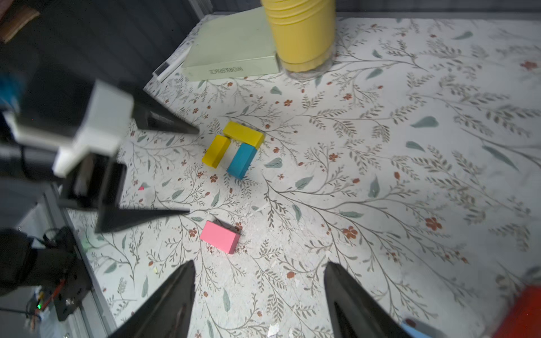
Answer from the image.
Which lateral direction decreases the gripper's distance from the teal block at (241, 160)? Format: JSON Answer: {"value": "left"}
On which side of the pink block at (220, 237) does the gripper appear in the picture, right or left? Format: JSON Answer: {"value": "right"}
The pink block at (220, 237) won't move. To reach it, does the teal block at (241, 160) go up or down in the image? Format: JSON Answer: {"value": "down"}
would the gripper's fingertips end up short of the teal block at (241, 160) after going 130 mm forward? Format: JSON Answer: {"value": true}
